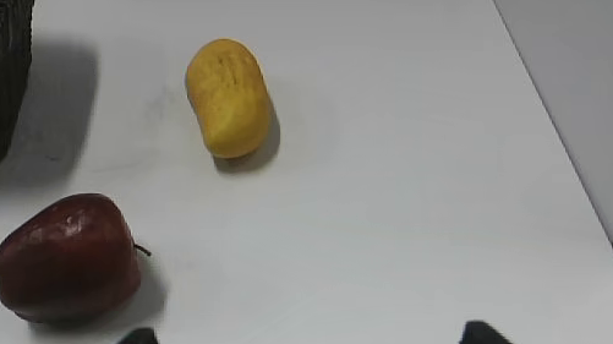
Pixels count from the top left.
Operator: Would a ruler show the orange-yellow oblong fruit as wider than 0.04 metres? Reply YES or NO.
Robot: YES
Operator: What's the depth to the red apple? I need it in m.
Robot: about 0.336 metres
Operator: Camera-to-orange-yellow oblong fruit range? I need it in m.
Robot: about 0.443 metres
